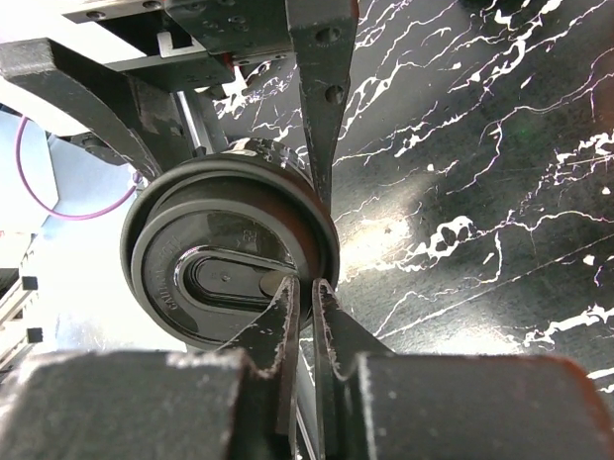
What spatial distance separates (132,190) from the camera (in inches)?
23.38

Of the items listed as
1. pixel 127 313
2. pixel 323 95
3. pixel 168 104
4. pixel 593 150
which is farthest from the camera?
pixel 127 313

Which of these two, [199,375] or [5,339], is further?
[5,339]

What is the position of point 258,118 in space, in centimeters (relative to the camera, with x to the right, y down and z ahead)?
(-5.7, -13.3, 46.5)

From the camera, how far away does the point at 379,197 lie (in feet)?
1.187

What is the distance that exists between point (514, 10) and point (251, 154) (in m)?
0.286

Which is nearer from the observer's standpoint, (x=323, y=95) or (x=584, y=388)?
(x=584, y=388)

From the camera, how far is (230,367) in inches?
1.57

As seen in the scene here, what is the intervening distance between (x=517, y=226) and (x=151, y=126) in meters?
0.262

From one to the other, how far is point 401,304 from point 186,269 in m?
0.235

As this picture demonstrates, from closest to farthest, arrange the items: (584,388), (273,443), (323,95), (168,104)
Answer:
(584,388), (273,443), (323,95), (168,104)

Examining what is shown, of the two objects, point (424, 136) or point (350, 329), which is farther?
point (424, 136)

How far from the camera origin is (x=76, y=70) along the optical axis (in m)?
0.138

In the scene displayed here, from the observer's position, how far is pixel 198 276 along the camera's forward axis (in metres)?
0.151

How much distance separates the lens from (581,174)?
273 millimetres

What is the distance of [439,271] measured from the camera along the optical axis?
1.058 ft

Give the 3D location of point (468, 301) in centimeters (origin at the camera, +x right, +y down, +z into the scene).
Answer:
(12.9, 5.7, 30.6)

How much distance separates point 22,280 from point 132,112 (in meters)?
0.771

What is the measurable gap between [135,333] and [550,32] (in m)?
0.586

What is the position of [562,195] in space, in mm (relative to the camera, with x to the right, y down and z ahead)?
(186, -25, 278)

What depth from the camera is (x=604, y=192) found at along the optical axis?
26.4cm

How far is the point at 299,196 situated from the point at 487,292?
0.219m

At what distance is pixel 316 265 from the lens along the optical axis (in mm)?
150
